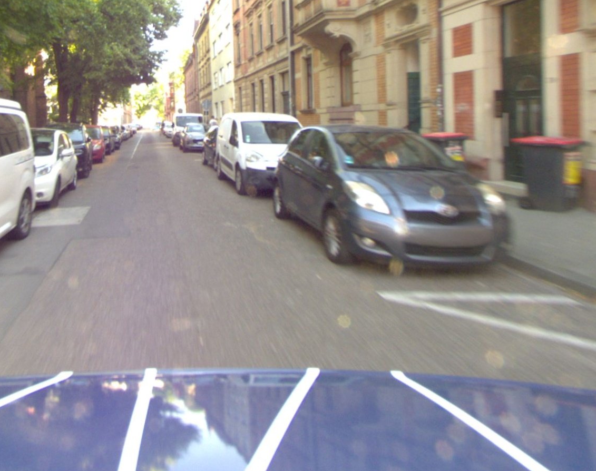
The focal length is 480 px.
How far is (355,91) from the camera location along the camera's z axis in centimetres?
1483

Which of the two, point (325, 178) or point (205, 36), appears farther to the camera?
point (205, 36)

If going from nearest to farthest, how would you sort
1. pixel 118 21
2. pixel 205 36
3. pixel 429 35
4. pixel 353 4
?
pixel 429 35 → pixel 353 4 → pixel 118 21 → pixel 205 36

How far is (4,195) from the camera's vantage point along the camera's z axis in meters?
5.14

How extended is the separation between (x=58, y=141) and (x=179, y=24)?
97.8 ft

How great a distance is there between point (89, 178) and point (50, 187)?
619 centimetres

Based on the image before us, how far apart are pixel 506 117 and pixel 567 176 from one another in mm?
2295

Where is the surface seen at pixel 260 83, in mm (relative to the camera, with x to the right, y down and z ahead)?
(-1989, -8316, 26467)

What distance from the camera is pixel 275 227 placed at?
7.99 metres

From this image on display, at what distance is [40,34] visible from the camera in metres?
9.38

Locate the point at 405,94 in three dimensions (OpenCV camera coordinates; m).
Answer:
(2.60, -3.58, 13.02)

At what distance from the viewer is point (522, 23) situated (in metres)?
10.9

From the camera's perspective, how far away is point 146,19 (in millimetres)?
19042

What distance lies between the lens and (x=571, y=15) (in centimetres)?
798

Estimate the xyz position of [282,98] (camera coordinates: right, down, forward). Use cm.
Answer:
(-73, -641, 2291)

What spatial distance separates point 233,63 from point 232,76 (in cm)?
226

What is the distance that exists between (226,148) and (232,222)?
368 centimetres

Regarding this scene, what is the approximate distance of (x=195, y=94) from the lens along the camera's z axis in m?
62.1

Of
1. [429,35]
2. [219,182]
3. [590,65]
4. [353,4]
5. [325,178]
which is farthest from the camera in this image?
[353,4]

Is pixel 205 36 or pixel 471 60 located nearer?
pixel 471 60

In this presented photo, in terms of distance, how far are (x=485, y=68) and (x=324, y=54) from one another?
7.59 m

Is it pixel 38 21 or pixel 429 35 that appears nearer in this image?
pixel 38 21

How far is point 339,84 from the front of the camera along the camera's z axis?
1643cm
